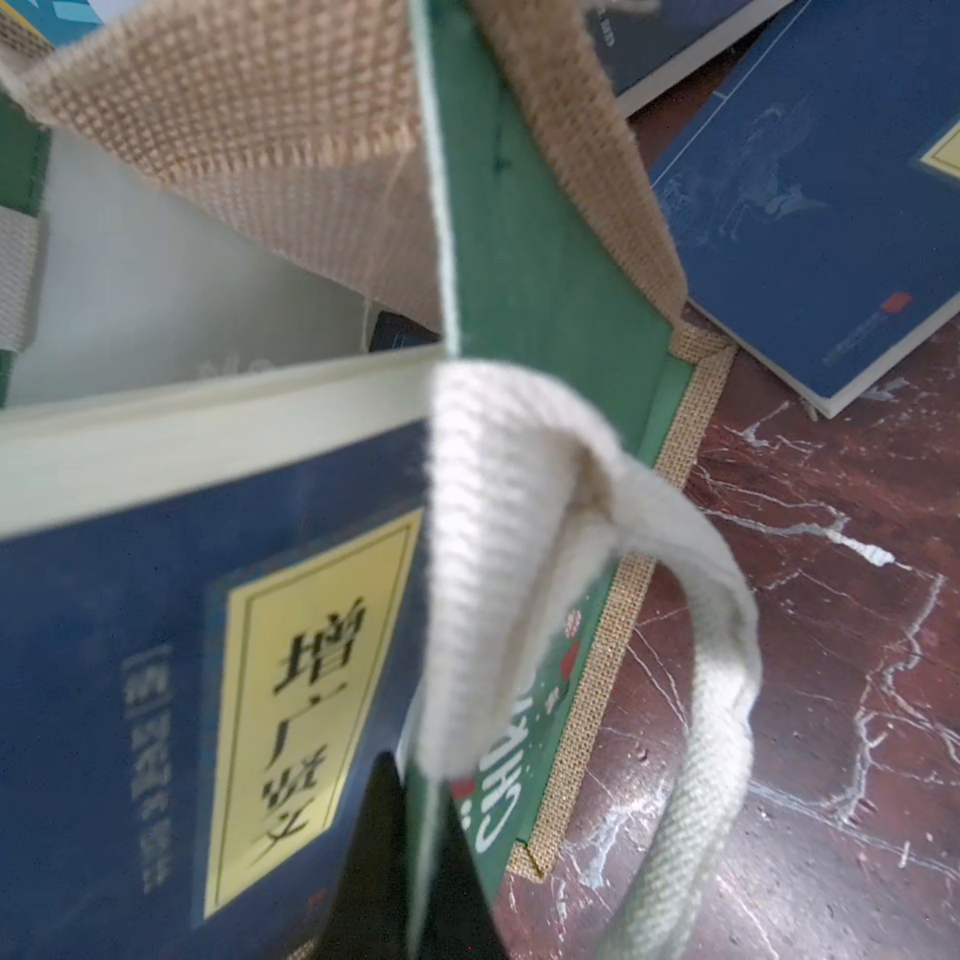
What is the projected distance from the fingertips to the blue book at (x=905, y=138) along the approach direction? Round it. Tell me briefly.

Still 0.17m.

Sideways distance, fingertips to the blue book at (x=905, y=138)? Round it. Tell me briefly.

For the blue book at (x=905, y=138): 0.18m right.

